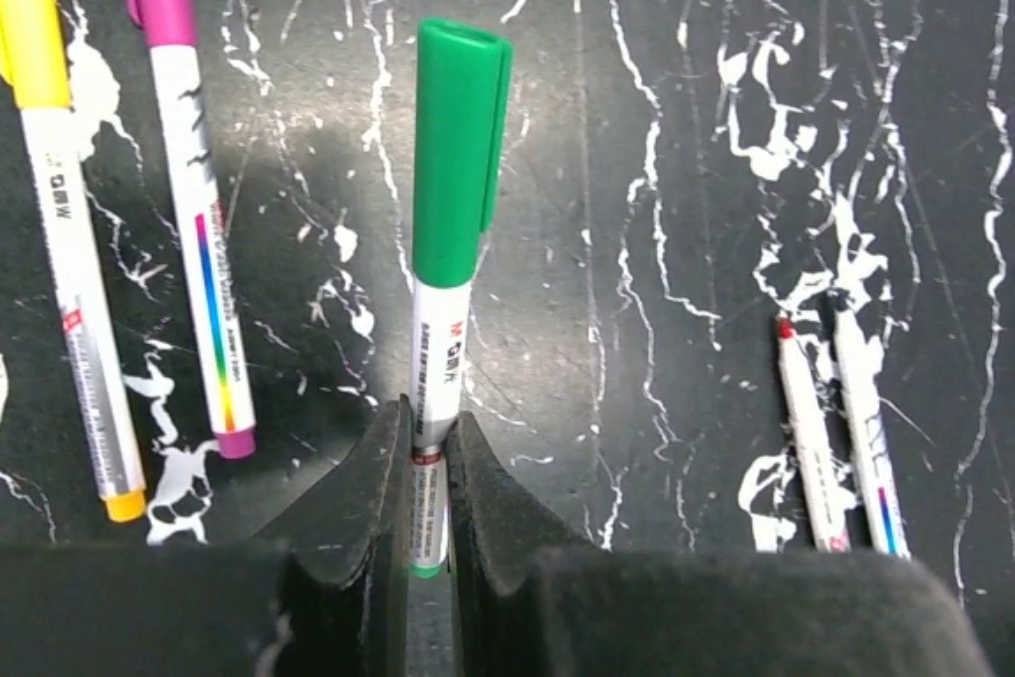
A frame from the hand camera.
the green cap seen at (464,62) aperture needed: 12mm.
